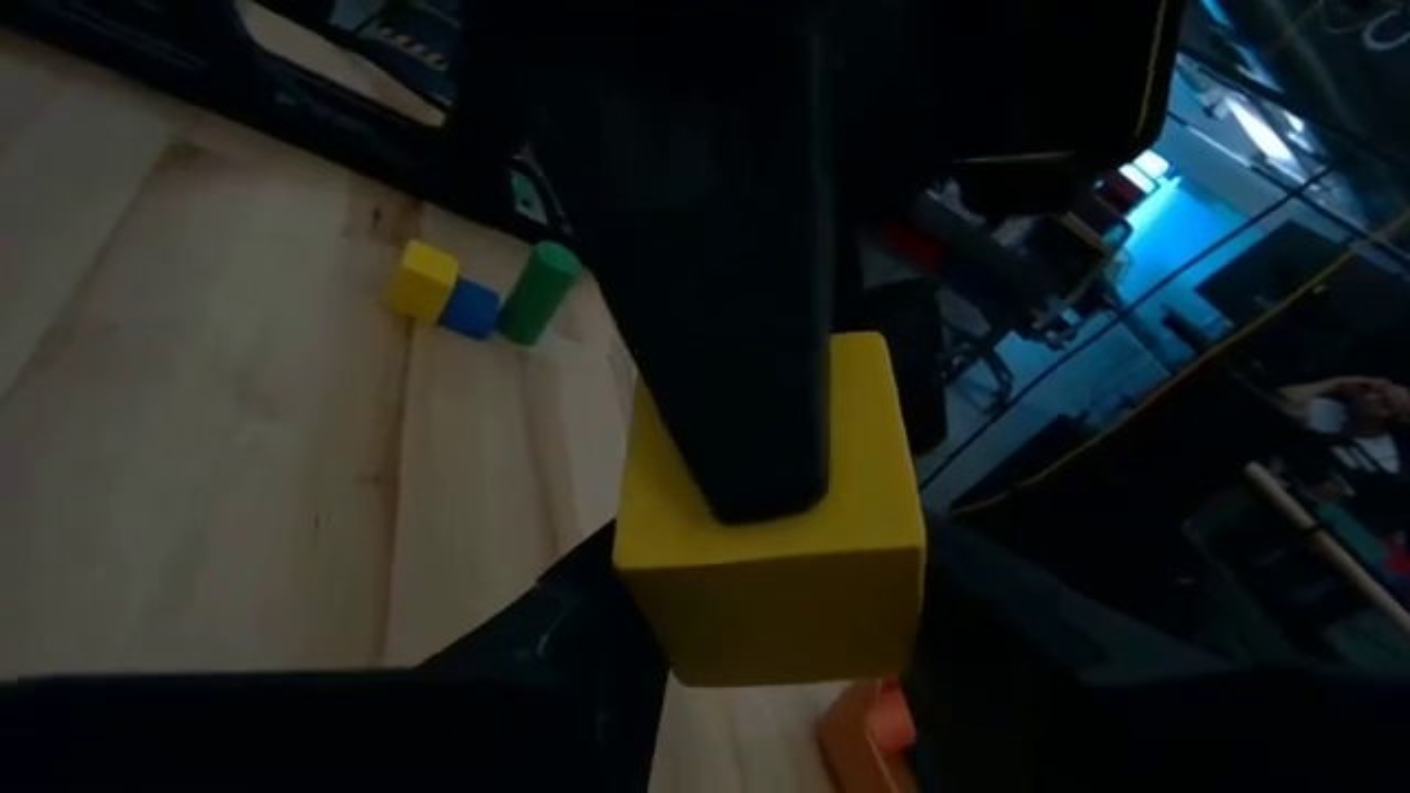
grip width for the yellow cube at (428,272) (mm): 31
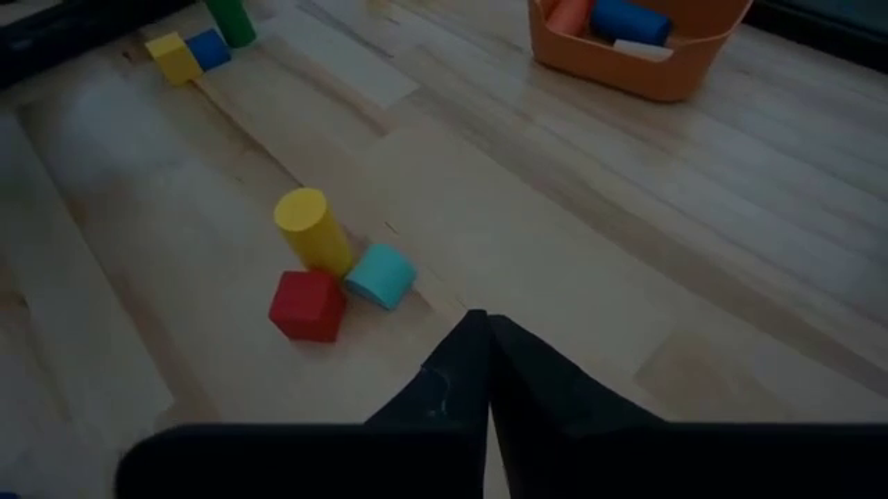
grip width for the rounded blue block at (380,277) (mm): 32
